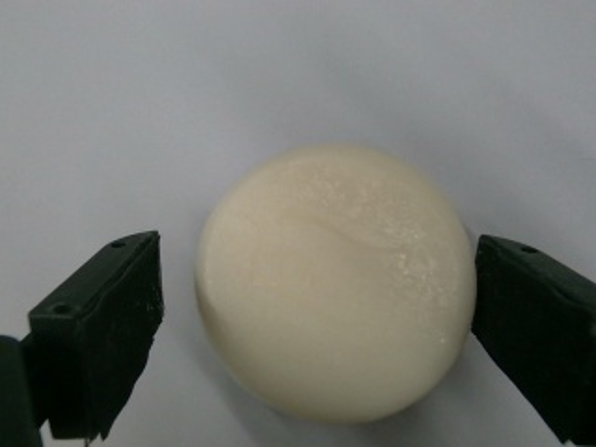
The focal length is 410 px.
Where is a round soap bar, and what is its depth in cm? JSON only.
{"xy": [338, 270], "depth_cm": 9.3}
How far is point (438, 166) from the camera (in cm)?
12.6
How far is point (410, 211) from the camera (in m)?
0.10
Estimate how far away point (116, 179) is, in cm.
13.6
